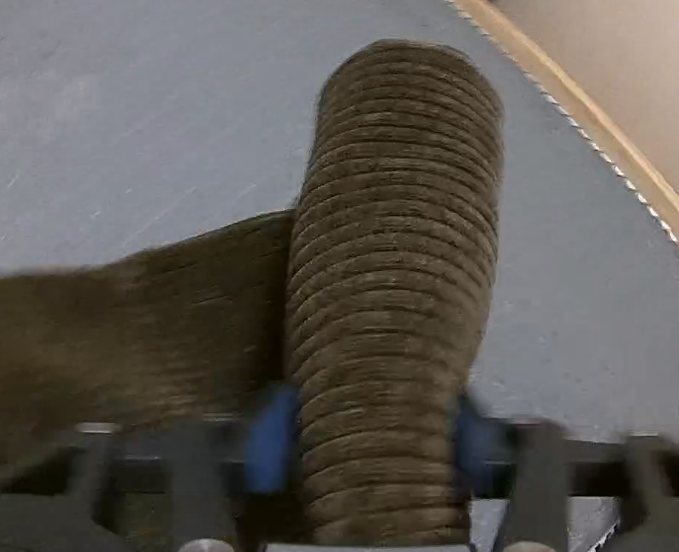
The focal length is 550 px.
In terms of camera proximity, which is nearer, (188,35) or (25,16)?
(25,16)

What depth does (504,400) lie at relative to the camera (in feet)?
1.265

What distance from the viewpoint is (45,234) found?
0.299 meters

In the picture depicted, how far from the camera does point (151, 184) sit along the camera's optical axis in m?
0.365

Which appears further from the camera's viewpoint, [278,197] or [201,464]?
[278,197]

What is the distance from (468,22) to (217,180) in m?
0.828

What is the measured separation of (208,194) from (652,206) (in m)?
0.742

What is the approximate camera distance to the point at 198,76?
476 mm

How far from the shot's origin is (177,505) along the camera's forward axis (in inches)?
2.91

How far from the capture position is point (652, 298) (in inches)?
24.23

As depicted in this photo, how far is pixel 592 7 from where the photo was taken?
1.149 m

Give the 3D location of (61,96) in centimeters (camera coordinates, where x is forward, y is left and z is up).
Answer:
(37.7, 22.1, 13.9)

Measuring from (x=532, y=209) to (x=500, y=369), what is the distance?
267mm

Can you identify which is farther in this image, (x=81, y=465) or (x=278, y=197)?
(x=278, y=197)

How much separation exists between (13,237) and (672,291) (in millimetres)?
753

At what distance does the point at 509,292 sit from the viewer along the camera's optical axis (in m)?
0.475

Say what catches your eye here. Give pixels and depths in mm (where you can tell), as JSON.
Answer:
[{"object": "grey-blue mat", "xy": [15, 78], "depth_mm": 367}, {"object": "pants", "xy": [393, 240]}]

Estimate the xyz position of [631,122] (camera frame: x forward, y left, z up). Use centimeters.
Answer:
(114.4, -69.1, 36.7)
